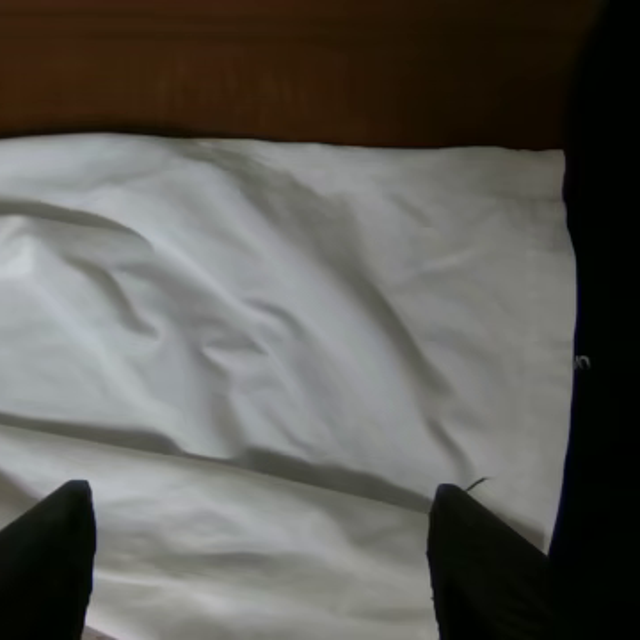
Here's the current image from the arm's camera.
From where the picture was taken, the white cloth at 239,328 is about 0.282 meters away.
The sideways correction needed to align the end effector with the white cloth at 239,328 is 0.013 meters to the left.
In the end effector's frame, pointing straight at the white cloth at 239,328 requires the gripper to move down.
